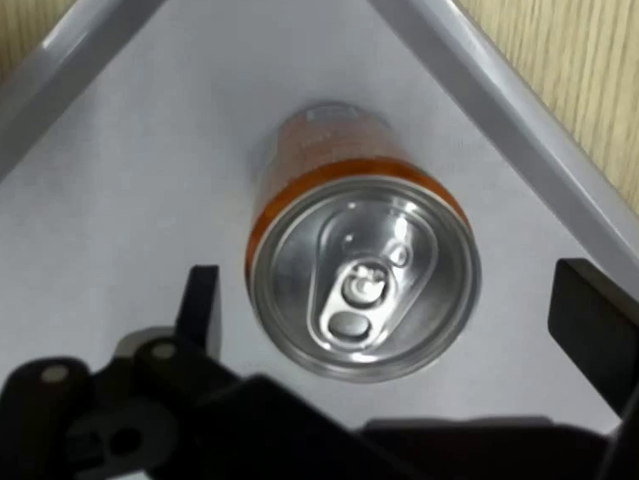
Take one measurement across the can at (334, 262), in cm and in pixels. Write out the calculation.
True size ≈ 5.3 cm
Endpoints: (264, 328), (430, 175)
Size in pixels = √((430 - 264)² + (328 - 175)²) = 226 px
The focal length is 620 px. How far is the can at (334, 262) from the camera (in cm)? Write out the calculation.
Distance from the camera = focal length × true size / size in pixels = 620 × 5.3 / 226 = 14.5 cm
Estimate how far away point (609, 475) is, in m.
0.074
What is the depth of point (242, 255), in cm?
25.2
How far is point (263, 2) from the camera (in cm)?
22.3
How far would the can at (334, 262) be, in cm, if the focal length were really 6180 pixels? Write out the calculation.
Distance from the camera = focal length × true size / size in pixels = 6180 × 5.3 / 226 = 144.9 cm
